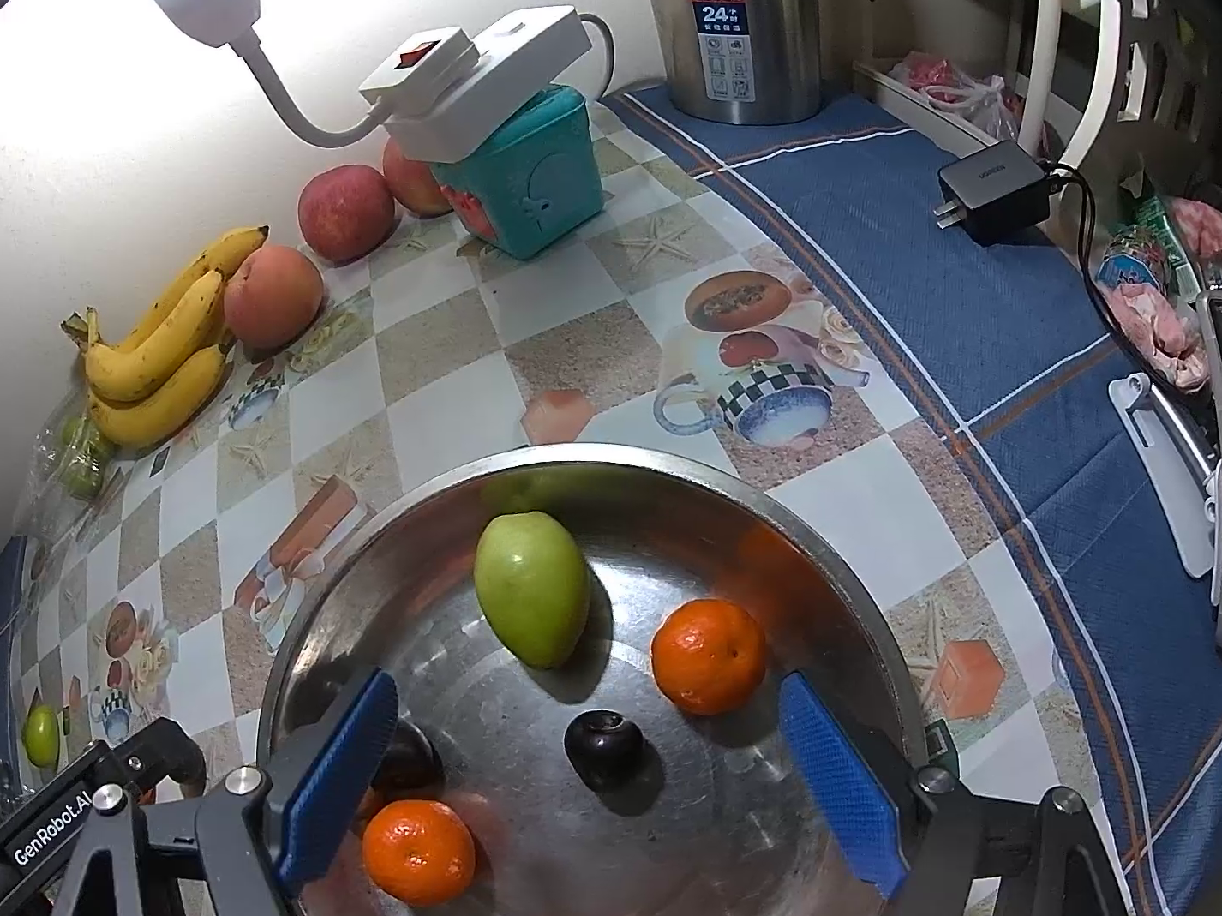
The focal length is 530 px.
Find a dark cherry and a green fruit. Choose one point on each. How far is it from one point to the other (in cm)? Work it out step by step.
Dark cherry: pixel (605, 748), depth ≈ 15.2 cm
Green fruit: pixel (532, 589), depth ≈ 16.7 cm
Difference across the image ≈ 5.3 cm
Depth difference = 16.7 − 15.2 = 1.5 cm
Straight-line distance = √(difference across the image² + depth difference²) = √(5.3² + 1.5²) = 5.5 cm
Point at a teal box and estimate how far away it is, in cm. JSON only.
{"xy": [532, 189], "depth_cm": 23.5}
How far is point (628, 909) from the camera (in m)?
0.15
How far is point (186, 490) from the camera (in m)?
0.28
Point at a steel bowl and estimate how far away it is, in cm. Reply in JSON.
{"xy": [702, 854], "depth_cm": 15.3}
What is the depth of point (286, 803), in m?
0.06
